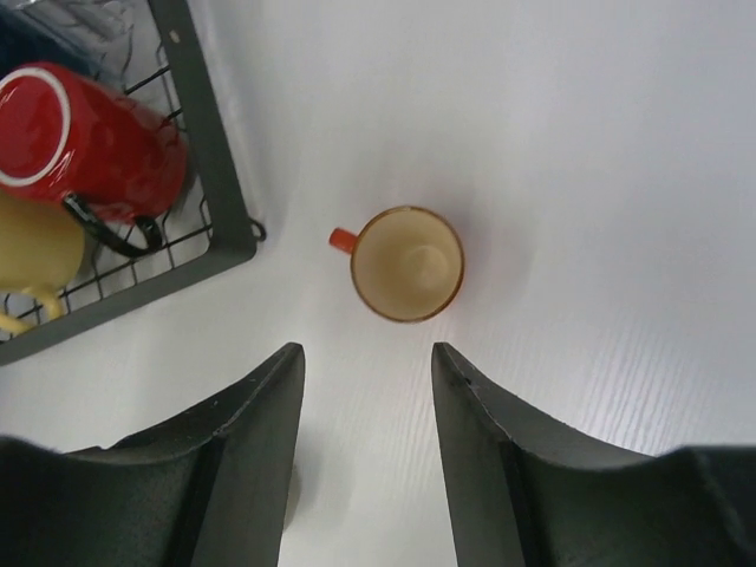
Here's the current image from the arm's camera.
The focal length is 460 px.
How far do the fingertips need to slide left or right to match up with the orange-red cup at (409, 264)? Right by 25 millimetres
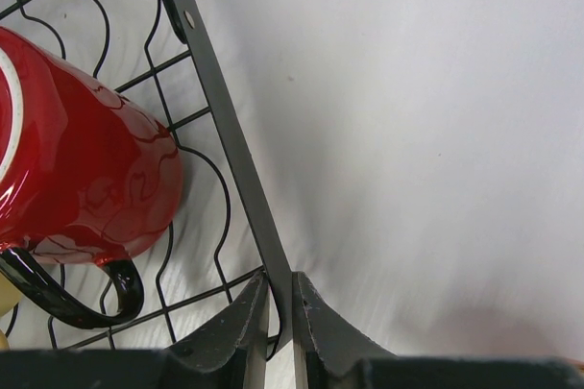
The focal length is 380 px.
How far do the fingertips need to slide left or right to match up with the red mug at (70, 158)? Left by 72 millimetres
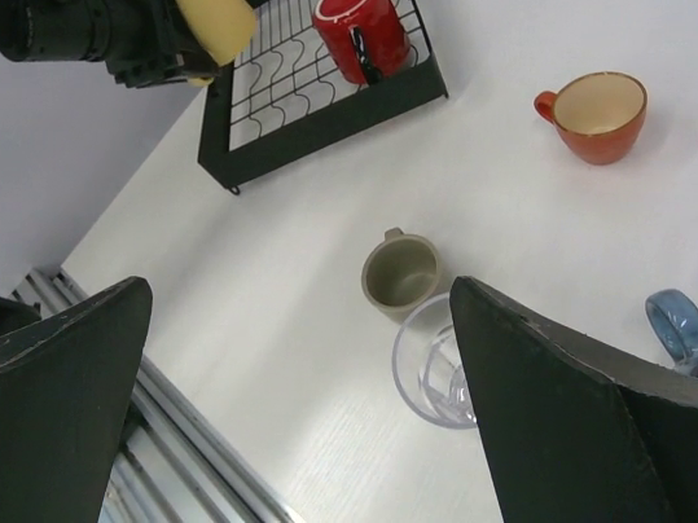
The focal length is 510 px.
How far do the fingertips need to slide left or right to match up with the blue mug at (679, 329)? Right by 195 millimetres
